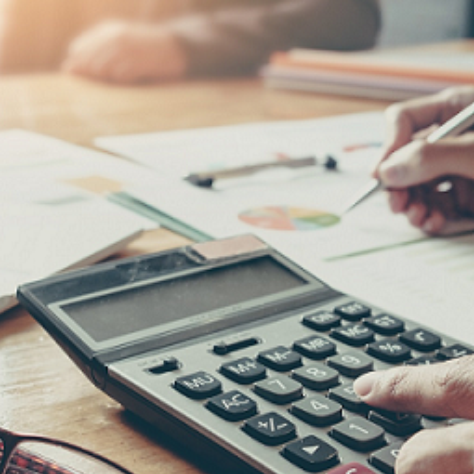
Prompt: I'd like the distance from the camera to the calculator. Answer in meters.
Response: 0.289 m.

Prompt: Estimate the distance between the camera and the pen @ (467, 119). Answer in meters.
Response: 0.452 m.

Prompt: Work out how far the stack of paper @ (448, 71) is from the calculator @ (248, 367). Answer in meters.
Response: 0.467 m.

Prompt: Depth to the stack of paper @ (448, 71), please. Answer in meters.
Response: 0.677 m.

Prompt: Estimate the distance between the camera and the spot at (283, 400). Answer in meters.
Response: 0.276 m.

Prompt: How far into the scene is the spot at (205, 432), counting from the camera (meters)?
Response: 0.268 m.

Prompt: Estimate the distance that separates the spot at (205, 432) and the pen @ (467, 119). Answer in meters.
Response: 0.258 m.

